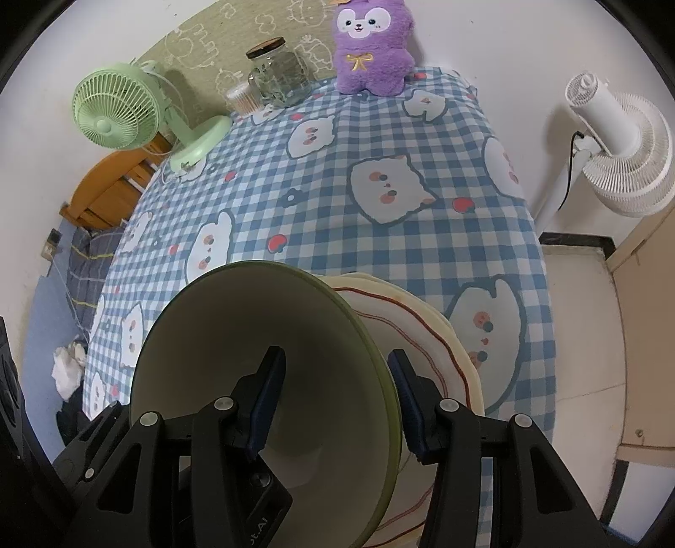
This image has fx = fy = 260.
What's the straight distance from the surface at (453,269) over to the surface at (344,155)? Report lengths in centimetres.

19 centimeters

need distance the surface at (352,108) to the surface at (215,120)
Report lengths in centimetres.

33 centimeters

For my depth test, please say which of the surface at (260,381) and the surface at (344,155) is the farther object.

the surface at (344,155)

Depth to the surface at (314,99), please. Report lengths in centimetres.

38 centimeters

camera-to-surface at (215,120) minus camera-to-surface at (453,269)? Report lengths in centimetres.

24 centimeters

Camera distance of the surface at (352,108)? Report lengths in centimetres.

33 centimeters

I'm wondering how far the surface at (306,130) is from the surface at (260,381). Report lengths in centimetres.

38 centimeters

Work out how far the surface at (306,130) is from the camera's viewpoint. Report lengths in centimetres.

34 centimeters

